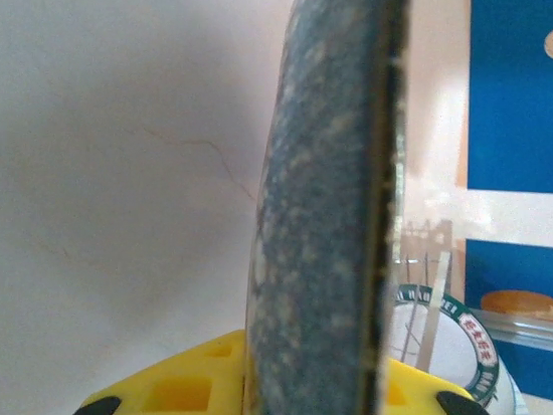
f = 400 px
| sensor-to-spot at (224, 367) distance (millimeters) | 74 |
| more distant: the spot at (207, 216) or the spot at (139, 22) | spot at (207, 216) |
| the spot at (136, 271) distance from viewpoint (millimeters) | 200 |
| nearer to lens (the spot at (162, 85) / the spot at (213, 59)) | spot at (162, 85) |
